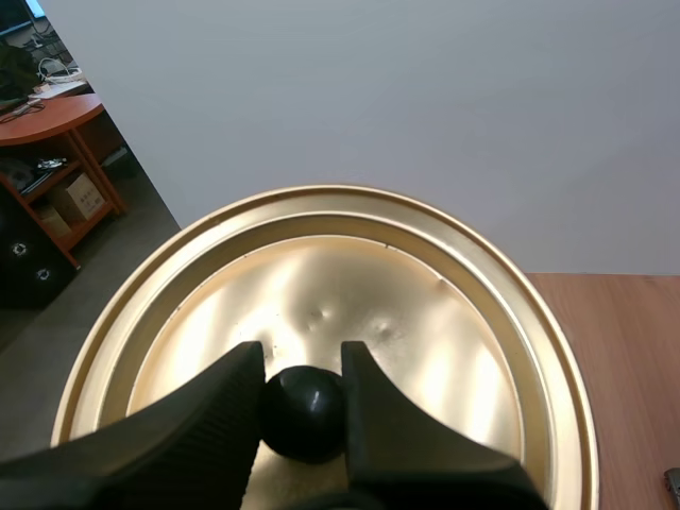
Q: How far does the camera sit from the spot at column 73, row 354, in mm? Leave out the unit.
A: 1704
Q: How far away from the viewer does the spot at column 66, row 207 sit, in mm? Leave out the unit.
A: 2215
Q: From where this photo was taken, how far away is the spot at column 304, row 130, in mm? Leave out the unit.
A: 499
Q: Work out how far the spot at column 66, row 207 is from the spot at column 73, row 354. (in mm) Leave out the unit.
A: 925
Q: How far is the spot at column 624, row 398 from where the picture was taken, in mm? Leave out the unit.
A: 417
